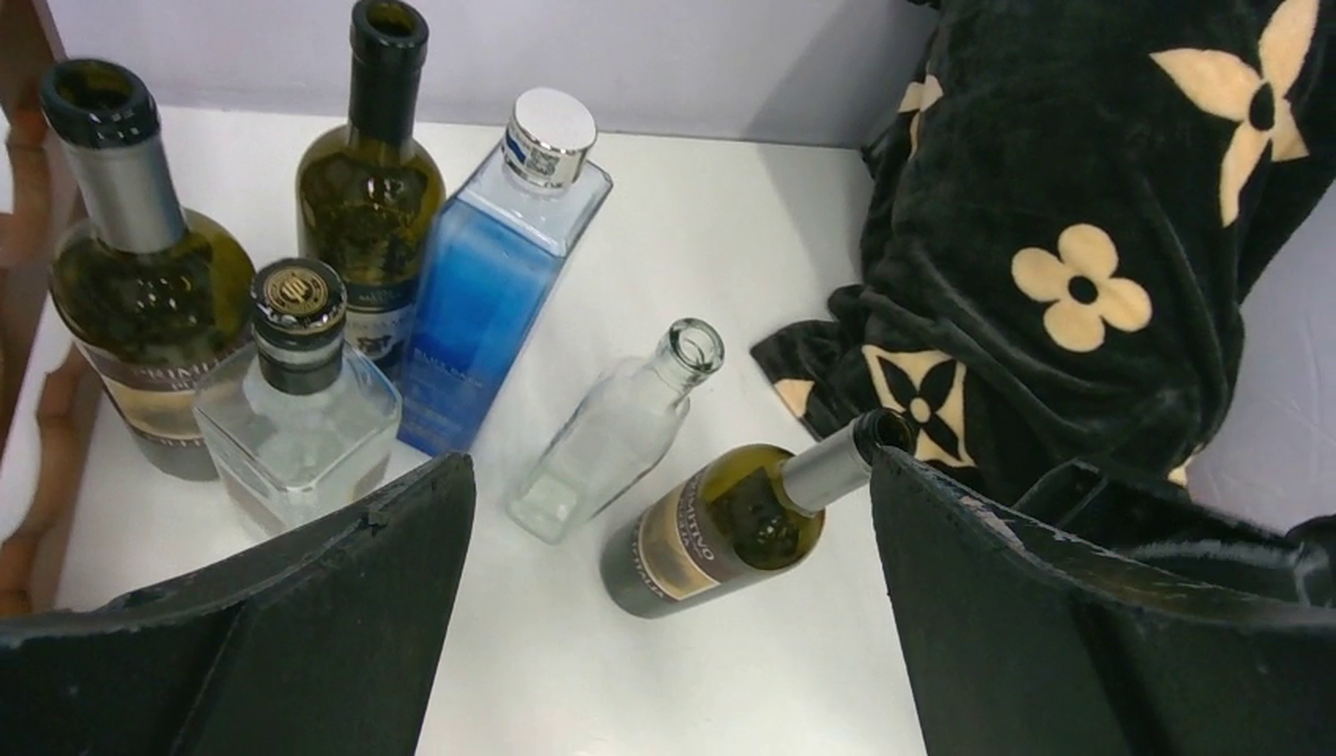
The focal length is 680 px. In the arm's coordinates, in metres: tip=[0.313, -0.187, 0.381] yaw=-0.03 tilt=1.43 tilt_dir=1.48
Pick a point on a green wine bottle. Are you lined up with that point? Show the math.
Green wine bottle: at (369, 177)
Spot straight below the gripper: (434, 676)
Gap right in the picture ≈ -0.094 m
Gap up in the picture ≈ 0.197 m
Picture right, in the arm's axes = (cos(yaw), sin(yaw)) = (cos(-0.03), sin(-0.03)) = (1.000, -0.030)
Picture up, in the arm's axes = (-sin(yaw), cos(yaw)) = (0.030, 1.000)
Move = gap right × picture right + gap up × picture up = -0.094 × (1.000, -0.030) + 0.197 × (0.030, 1.000) = (-0.088, 0.200) m
Target = tip + move = (0.313, -0.187) + (-0.088, 0.200) = (0.225, 0.013) m
Length of the move = √((-0.088)² + 0.200²) = 0.219 m
Lined up (within 0.02 m)? 0.219 ≥ 0.02, so no
